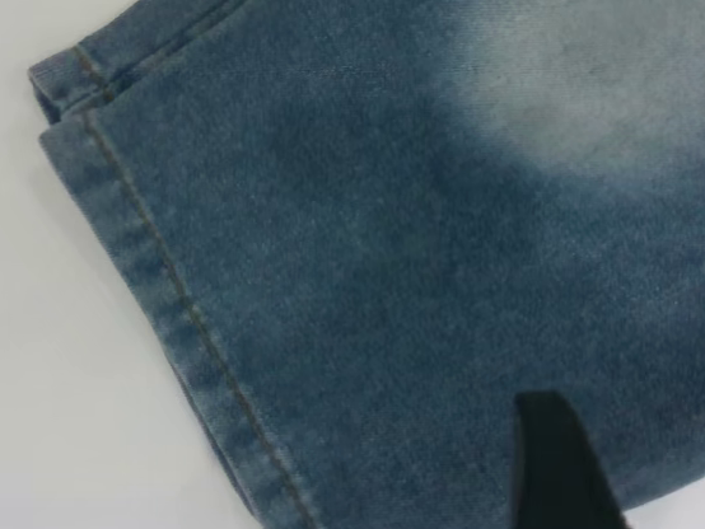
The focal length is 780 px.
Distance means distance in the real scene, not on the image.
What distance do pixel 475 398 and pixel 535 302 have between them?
0.103 ft

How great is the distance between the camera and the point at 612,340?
20.9 centimetres

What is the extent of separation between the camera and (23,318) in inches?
9.70

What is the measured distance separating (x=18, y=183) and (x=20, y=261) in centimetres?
2.4

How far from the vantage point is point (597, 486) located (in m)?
0.095

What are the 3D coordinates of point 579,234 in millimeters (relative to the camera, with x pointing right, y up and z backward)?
(62, 8, -212)

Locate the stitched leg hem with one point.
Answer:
(168, 300)

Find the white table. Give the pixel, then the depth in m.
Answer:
(28,415), 0.249 m

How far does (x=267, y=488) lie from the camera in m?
0.223

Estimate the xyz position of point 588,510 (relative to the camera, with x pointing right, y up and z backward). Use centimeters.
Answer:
(2.7, -2.8, -8.9)

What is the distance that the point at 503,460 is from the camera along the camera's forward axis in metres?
0.210

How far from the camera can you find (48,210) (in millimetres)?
244

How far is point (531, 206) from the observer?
0.700 ft

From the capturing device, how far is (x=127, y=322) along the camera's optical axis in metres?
0.244

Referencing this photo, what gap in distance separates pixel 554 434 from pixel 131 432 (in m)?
0.173

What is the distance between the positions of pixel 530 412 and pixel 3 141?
19.5cm
